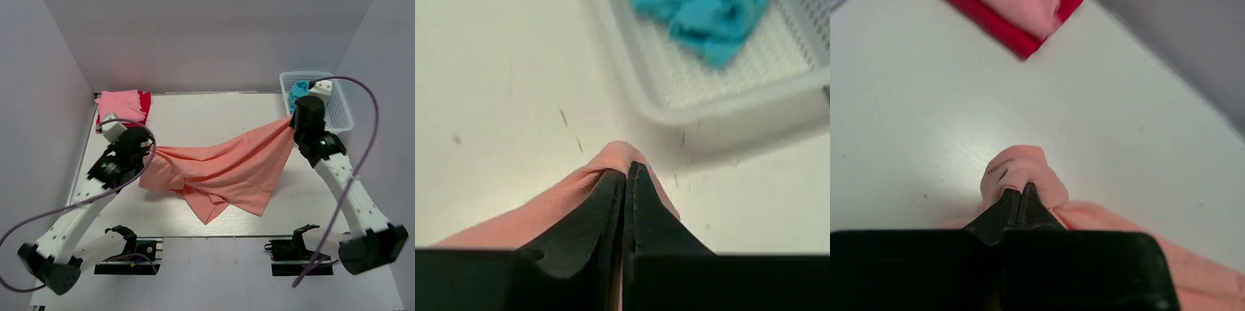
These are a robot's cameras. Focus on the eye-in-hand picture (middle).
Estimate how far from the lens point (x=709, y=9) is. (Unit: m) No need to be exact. About 0.45 m
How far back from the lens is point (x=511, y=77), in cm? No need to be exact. About 49 cm
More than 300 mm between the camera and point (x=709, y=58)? Yes
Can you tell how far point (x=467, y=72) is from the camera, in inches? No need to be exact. About 19 in
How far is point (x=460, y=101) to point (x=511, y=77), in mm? About 58 mm
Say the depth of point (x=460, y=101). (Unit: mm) About 480 mm
